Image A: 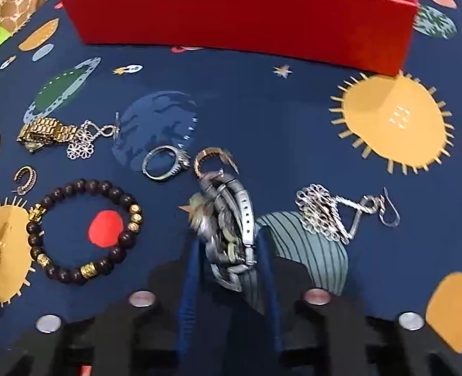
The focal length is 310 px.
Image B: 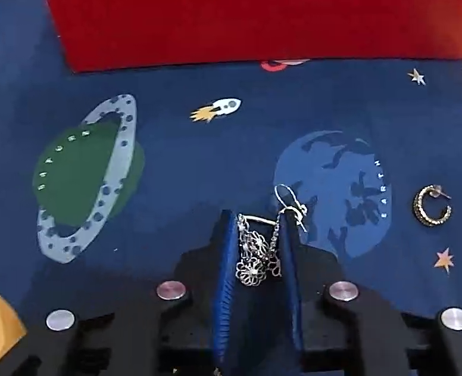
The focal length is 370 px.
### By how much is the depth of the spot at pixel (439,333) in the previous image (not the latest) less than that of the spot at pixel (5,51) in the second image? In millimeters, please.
62

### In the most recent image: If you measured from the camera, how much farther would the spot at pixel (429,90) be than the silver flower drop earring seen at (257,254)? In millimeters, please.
33

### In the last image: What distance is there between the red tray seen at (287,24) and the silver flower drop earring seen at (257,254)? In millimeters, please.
93

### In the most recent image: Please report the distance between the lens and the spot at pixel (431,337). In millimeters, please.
68

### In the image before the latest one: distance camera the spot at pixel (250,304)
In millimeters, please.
117

